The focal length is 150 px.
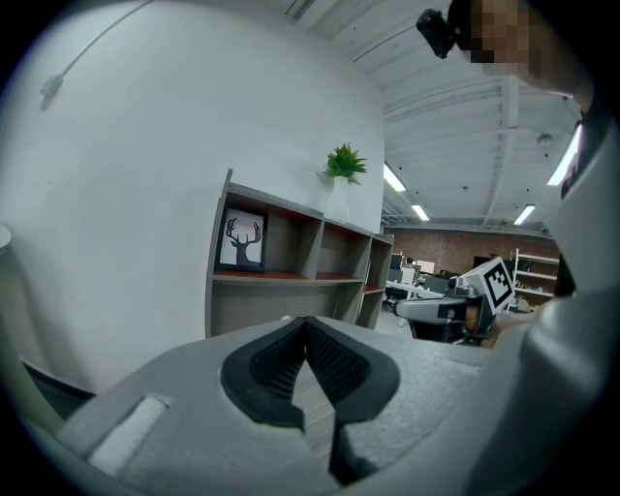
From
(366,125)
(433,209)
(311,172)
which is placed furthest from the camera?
(433,209)

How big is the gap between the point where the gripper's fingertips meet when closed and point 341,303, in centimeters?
70.4

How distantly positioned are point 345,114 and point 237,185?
2.671 feet

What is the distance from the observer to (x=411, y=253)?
15.450 feet

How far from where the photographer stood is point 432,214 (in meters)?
4.021

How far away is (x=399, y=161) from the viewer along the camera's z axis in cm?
219.7

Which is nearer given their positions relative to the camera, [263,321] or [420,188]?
[263,321]

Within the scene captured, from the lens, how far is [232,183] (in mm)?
408

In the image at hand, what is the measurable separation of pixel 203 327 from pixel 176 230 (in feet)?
1.104

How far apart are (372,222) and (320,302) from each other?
2.014 ft

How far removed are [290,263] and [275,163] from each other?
398mm

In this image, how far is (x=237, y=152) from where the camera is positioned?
1.402 feet

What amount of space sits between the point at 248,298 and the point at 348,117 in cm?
112.5

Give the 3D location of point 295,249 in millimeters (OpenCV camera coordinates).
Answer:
(-53, 16, 581)

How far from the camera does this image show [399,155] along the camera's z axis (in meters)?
2.045

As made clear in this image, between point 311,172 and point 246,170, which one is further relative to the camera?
point 311,172

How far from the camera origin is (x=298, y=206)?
56.5 cm

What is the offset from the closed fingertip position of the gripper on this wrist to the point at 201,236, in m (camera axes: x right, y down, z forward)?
(-0.342, -0.080, 0.282)

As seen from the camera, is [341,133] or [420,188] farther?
[420,188]

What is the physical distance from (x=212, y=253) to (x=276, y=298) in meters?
0.330

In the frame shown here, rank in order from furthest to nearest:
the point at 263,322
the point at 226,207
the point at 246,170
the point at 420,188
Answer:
the point at 420,188, the point at 263,322, the point at 246,170, the point at 226,207

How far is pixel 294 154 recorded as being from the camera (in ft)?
1.819

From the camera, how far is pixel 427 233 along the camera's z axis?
438.9cm

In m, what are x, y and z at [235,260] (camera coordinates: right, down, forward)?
(-0.215, 0.043, 0.401)

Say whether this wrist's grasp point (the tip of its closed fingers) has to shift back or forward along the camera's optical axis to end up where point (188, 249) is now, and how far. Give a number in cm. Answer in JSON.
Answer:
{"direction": "forward", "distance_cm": 26.2}

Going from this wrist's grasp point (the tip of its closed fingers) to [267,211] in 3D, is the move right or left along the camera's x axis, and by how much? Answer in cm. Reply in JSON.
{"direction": "left", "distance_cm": 14.7}

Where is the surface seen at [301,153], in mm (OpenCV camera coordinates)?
(-32, -399, 572)
